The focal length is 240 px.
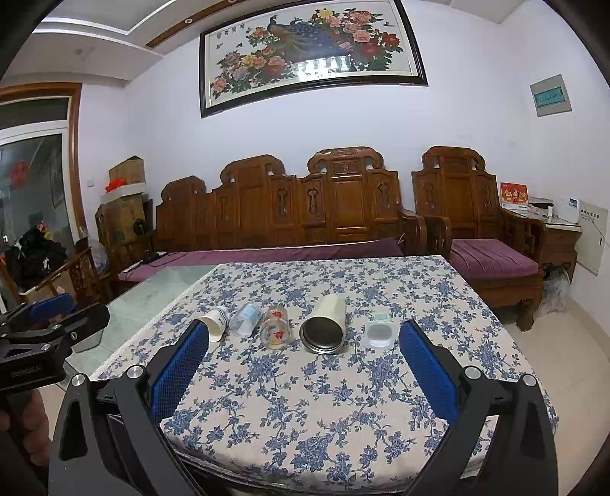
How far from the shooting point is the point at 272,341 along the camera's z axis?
0.502 metres

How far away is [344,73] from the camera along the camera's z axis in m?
1.295

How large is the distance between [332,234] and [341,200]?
0.240 metres

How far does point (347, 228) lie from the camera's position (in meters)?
1.542

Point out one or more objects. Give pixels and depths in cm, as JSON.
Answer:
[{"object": "paper cup", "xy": [216, 324], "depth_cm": 50.3}]

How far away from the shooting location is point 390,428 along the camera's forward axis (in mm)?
260

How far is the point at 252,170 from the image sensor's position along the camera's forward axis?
5.409 ft

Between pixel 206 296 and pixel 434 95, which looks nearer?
pixel 206 296

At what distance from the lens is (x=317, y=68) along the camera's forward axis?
1318mm

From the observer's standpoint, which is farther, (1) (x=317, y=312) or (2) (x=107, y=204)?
(2) (x=107, y=204)

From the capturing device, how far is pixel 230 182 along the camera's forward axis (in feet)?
5.611

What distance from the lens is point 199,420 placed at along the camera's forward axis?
295 millimetres

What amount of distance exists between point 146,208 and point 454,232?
107.14 inches

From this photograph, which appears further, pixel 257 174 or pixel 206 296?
pixel 257 174

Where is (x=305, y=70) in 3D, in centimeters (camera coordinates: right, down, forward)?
(1.1, -138.9, 134.1)

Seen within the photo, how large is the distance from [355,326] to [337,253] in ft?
2.808

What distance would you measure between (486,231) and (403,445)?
1617 mm

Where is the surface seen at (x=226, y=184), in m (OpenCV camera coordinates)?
(-0.606, -0.570, 1.721)
